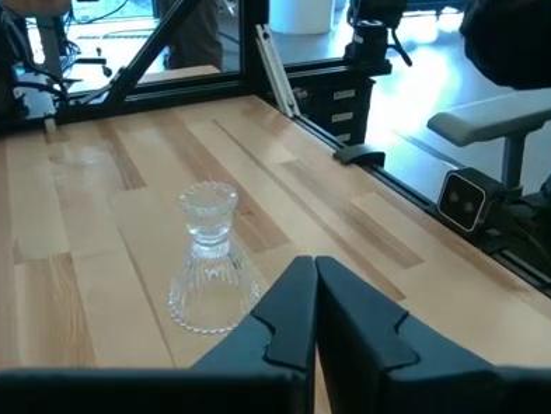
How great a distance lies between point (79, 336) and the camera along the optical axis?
1.041ft

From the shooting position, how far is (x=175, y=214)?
1.472 feet

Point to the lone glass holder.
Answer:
(209,260)

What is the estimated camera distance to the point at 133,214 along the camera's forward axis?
0.448m

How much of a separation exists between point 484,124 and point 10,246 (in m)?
0.734

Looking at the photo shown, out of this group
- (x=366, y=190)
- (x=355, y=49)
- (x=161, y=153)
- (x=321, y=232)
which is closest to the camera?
(x=321, y=232)

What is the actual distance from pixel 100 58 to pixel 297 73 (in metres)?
2.844

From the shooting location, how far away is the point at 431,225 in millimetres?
439

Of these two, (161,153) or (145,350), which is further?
(161,153)

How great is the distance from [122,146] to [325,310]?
53.9 centimetres

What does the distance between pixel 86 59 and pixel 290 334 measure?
137.45 inches

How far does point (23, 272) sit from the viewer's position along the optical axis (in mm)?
370

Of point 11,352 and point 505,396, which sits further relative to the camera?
point 11,352

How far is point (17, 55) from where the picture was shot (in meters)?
0.584

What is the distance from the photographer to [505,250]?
15.78 inches

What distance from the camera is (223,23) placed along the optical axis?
714mm

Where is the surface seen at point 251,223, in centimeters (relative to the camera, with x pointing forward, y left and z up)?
(43.7, 2.3, -1.6)

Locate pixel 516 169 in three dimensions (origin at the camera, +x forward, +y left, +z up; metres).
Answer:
(0.904, -0.483, 0.076)
